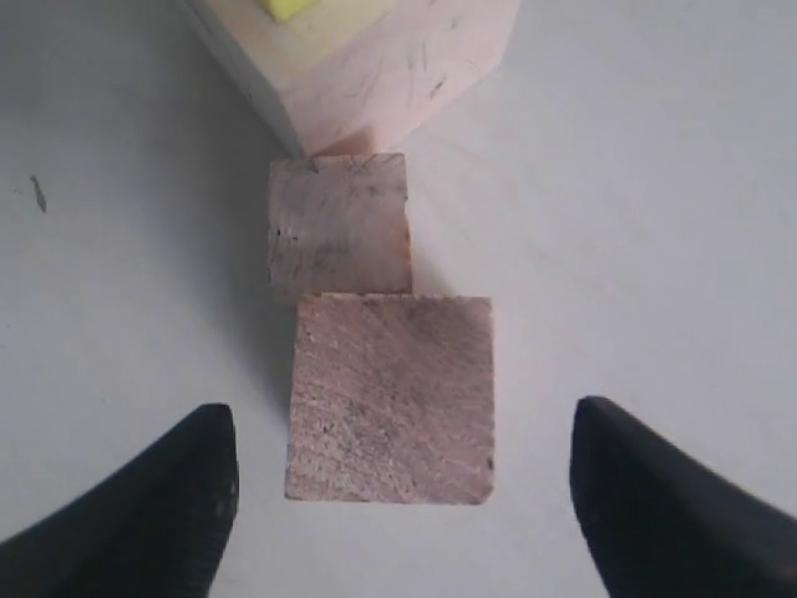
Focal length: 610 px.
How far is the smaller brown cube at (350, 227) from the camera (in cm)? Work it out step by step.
True size ≈ 3.7 cm
Endpoints: (268, 232), (408, 224)
Size in pixels = √((408 − 268)² + (232 − 224)²) = 140 px
Distance from the camera = focal length × true size ÷ size in pixels = 610 × 3.7 ÷ 140 = 16.1 cm
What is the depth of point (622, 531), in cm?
9.8
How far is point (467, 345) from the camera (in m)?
0.147
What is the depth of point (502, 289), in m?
0.201
